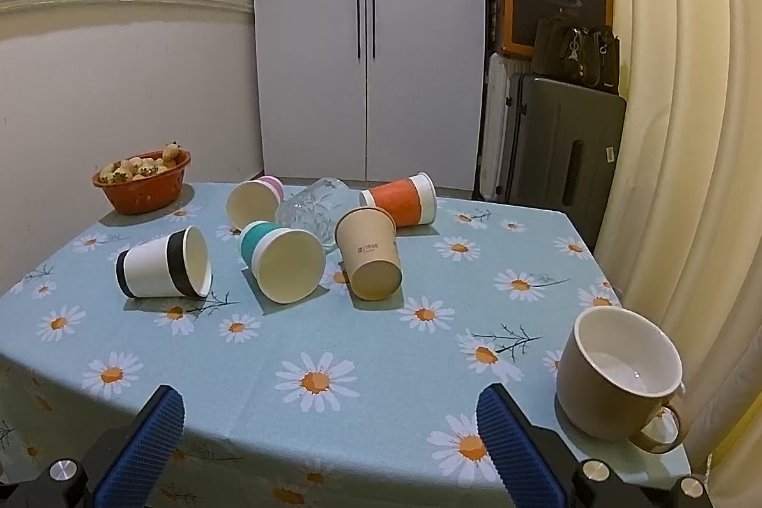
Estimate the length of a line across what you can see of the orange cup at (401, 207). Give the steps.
Real size ≈ 6.2 cm
Edges: (393, 181), (407, 226)
Size in the image = √((407 − 393)² + (226 − 181)²) = 47 px
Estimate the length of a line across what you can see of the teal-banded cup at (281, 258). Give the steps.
Real size ≈ 7.3 cm
Edges: (272, 300), (288, 228)
Size in the image = √((288 − 272)² + (300 − 228)²) = 74 px
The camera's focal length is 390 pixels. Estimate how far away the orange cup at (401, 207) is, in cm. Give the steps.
Distance from the camera = focal length × real size / size in the image = 390 × 6.2 / 47 = 51.4 cm
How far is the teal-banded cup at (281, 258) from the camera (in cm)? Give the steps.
Distance from the camera = focal length × real size / size in the image = 390 × 7.3 / 74 = 38.5 cm
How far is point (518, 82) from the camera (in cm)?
107.5
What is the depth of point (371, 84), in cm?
152.8
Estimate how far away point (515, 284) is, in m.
0.412
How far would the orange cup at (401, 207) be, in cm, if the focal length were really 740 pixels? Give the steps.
Distance from the camera = focal length × real size / size in the image = 740 × 6.2 / 47 = 97.6 cm
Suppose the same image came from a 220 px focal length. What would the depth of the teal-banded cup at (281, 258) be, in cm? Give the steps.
Distance from the camera = focal length × real size / size in the image = 220 × 7.3 / 74 = 21.7 cm
